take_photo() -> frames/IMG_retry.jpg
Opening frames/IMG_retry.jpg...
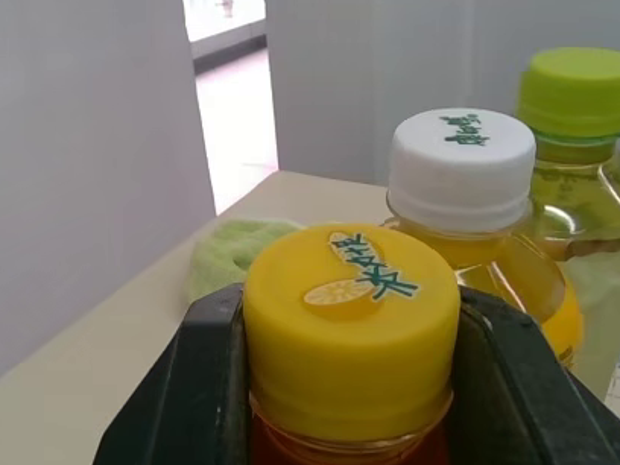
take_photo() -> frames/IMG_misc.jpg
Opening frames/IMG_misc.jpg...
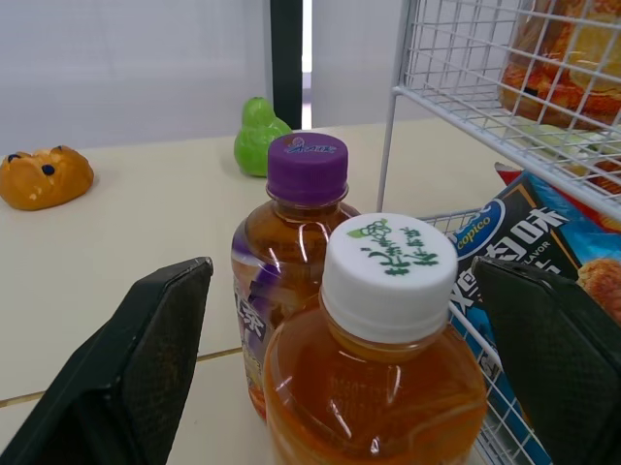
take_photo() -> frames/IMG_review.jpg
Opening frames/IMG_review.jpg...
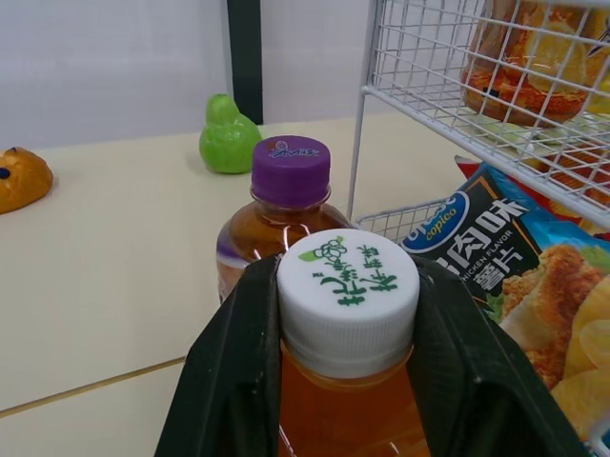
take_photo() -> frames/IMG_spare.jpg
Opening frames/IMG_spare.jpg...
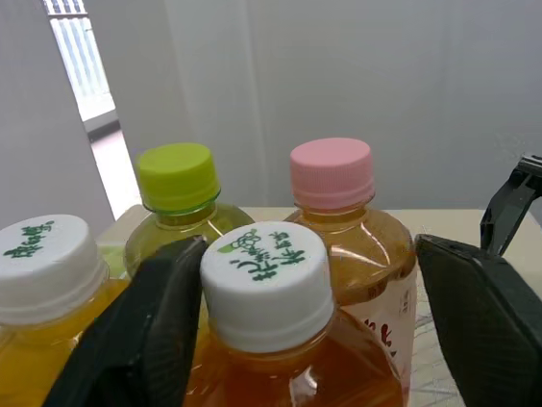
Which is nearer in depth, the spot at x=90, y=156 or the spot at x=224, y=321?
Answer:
spot at x=224, y=321
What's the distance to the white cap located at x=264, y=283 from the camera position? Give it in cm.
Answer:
7.7
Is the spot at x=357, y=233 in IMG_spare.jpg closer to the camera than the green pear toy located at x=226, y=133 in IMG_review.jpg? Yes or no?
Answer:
yes
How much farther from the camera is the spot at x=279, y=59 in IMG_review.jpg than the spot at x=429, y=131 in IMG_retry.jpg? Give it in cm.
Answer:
59.1
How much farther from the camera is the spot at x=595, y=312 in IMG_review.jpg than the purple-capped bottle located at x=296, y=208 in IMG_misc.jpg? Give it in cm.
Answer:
2.8
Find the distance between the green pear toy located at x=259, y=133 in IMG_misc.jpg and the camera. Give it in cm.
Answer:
42.7
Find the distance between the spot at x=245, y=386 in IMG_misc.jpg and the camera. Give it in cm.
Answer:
22.5
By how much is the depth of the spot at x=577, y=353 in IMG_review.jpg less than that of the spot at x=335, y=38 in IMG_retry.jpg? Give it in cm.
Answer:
73.5
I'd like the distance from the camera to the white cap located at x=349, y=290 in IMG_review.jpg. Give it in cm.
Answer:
7.6
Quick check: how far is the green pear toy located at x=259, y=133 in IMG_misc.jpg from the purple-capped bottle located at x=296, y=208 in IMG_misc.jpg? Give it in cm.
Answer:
31.3
